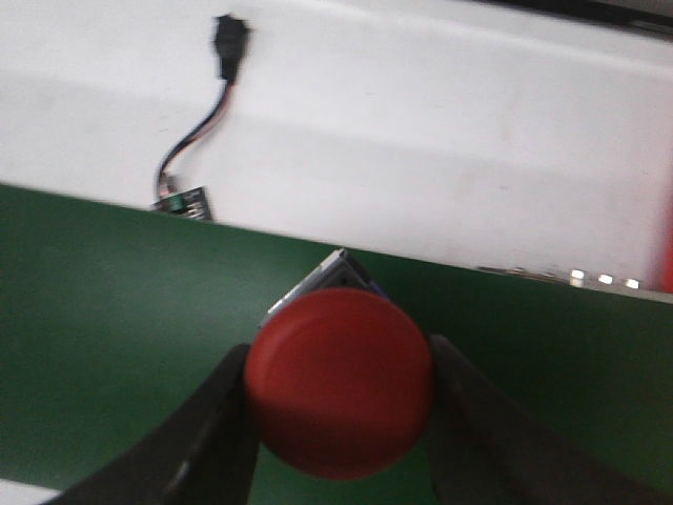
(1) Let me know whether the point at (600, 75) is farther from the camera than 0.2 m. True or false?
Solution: true
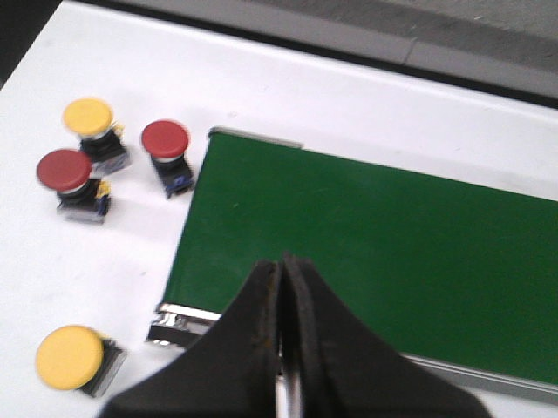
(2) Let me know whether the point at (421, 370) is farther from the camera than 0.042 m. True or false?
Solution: true
